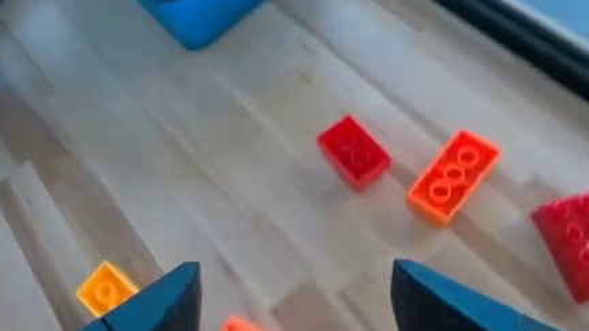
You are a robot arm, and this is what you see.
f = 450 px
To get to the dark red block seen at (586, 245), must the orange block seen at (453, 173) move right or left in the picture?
right

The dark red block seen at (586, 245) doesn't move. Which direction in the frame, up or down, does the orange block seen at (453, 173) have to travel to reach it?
down

